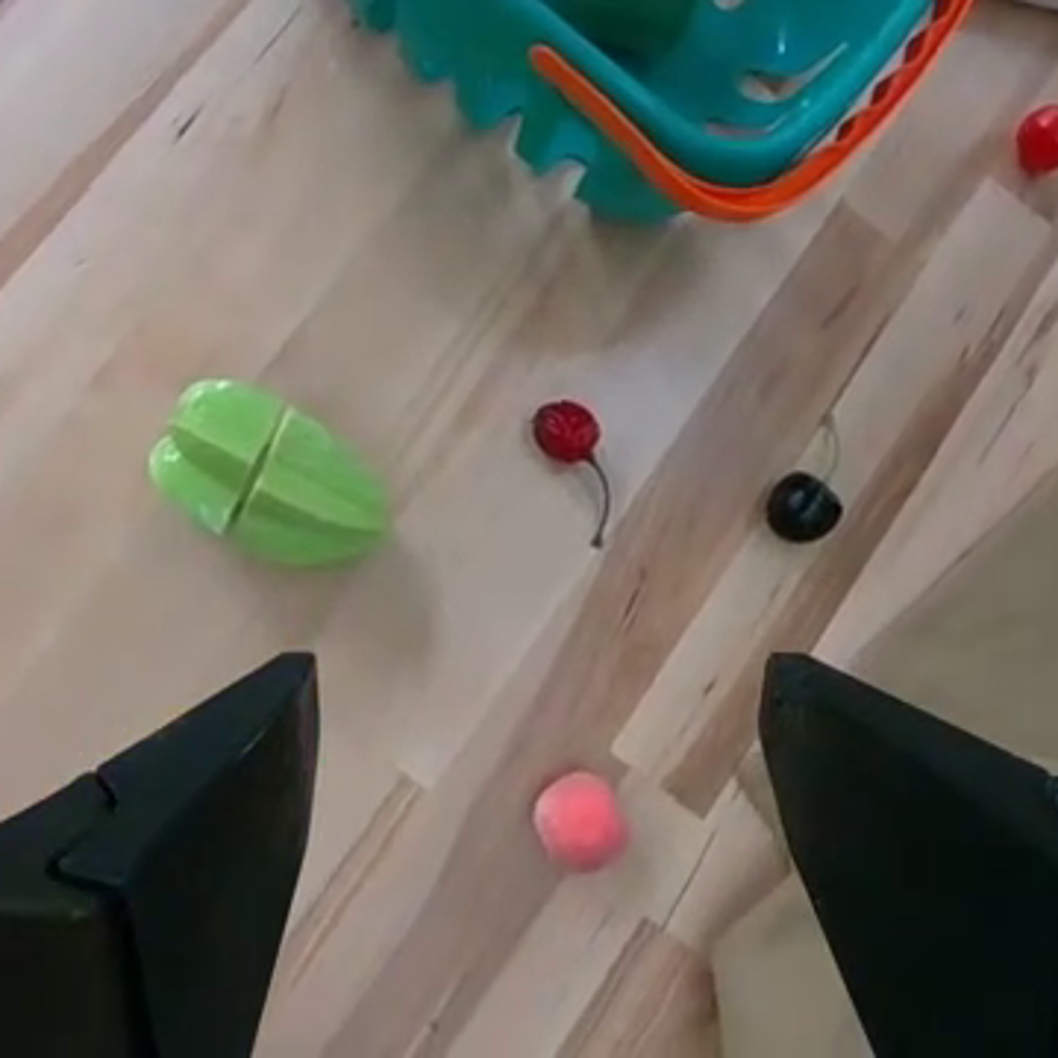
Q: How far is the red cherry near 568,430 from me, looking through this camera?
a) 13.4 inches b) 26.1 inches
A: a
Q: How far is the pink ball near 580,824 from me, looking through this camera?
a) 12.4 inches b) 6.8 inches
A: a
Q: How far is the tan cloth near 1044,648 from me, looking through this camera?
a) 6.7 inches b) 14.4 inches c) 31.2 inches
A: b
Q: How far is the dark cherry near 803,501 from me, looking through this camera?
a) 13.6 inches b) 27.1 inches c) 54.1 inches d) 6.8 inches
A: a
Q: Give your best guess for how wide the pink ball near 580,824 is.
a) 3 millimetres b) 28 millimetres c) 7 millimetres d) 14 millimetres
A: b
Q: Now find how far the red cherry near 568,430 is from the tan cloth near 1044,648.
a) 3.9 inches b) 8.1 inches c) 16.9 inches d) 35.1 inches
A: b
